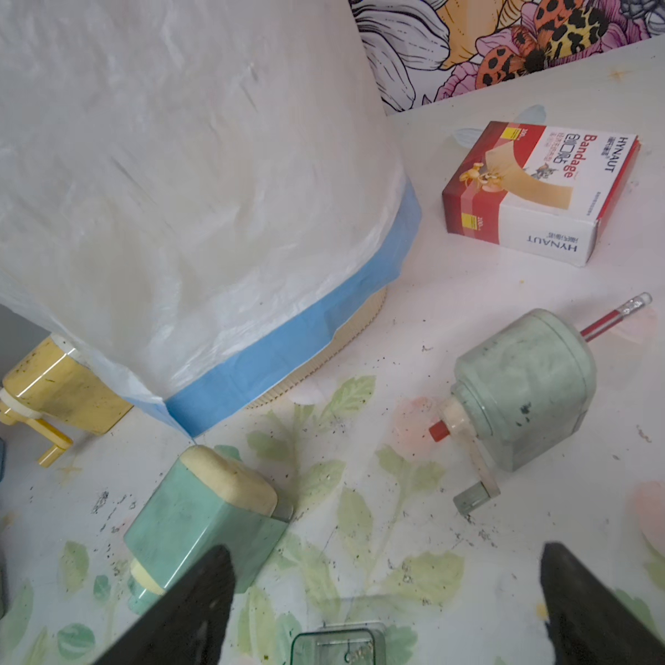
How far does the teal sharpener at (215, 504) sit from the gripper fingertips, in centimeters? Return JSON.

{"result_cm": 15.1}

